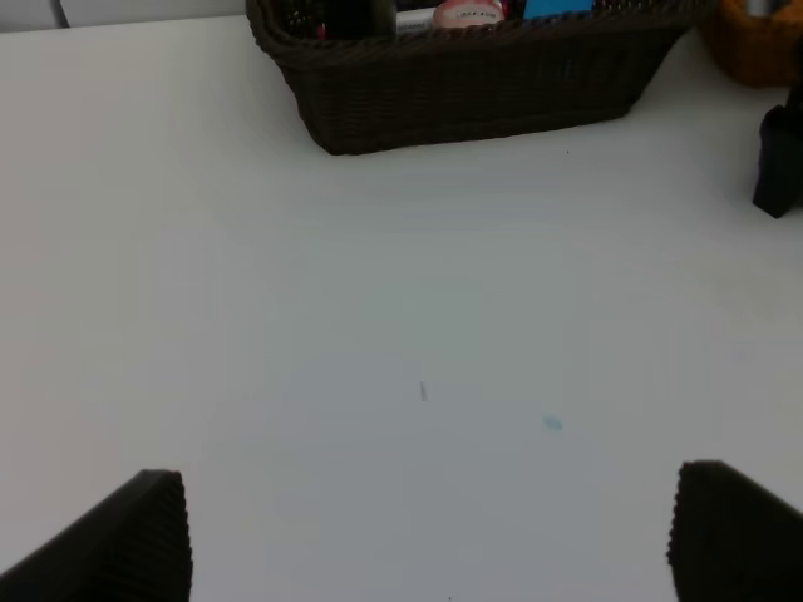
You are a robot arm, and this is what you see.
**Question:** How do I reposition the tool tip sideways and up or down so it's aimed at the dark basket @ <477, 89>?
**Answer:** 43 millimetres right / 12 millimetres up

